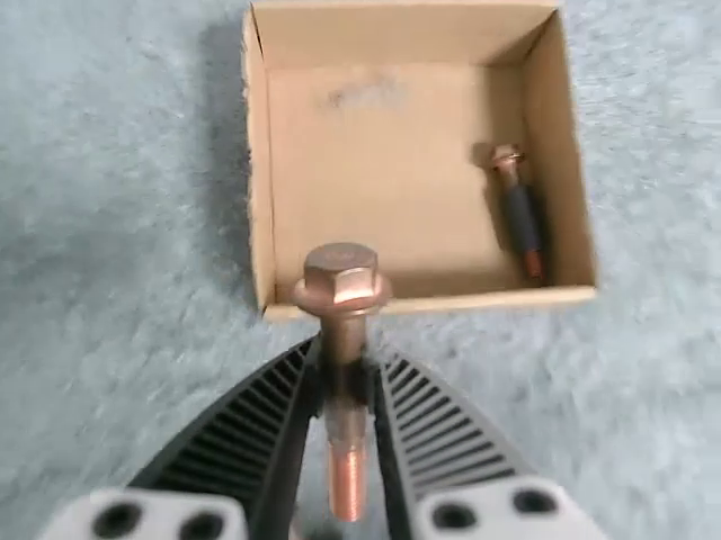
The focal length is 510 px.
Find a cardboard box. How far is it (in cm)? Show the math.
Location: (261, 168)
Edge pixels: (250, 160), (578, 147)
Size in the image = √((578 − 250)² + (160 − 147)²) = 328 px
Actual size ≈ 16.0 cm
Depth = focal length × actual size / size in the image = 510 × 16.0 / 328 = 24.9 cm
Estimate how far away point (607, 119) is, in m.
0.293
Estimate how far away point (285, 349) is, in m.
0.269
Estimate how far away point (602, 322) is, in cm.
27.4
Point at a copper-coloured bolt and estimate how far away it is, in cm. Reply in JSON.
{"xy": [341, 282], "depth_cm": 10.9}
